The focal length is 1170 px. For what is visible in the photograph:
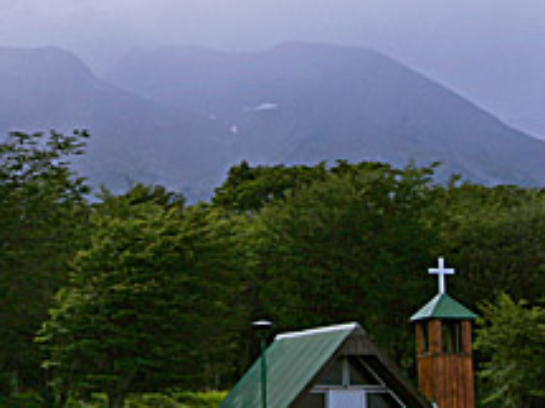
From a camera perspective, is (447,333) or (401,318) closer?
(447,333)

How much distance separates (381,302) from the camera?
52.0m

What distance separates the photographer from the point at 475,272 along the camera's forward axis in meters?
56.3

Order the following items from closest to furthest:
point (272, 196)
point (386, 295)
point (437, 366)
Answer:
1. point (437, 366)
2. point (386, 295)
3. point (272, 196)

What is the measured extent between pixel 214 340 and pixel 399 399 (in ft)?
20.8

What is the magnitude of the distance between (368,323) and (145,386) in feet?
57.8

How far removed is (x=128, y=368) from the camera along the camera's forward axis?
34.1 m

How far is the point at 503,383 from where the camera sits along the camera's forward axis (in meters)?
44.0

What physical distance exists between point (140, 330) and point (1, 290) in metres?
9.22

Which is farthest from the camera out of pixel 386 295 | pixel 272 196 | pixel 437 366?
pixel 272 196

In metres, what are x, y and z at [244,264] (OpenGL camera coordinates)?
(-1.09, -2.31, -45.00)

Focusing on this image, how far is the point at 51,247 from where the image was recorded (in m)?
44.2

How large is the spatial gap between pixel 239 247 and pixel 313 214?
9.53 m

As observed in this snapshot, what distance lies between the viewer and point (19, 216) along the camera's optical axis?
43434 millimetres

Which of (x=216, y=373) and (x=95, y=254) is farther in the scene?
(x=216, y=373)

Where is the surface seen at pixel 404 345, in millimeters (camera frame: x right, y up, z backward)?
(5601, -6188, -53092)

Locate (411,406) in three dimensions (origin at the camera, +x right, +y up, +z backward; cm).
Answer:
(396, -591, -3554)

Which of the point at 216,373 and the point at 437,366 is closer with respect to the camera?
the point at 437,366

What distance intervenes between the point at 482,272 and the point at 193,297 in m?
24.2

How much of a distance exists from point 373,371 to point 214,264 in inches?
224

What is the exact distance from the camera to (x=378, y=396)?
35659mm

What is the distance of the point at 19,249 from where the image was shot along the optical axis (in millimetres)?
43118

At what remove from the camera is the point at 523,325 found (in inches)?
1669
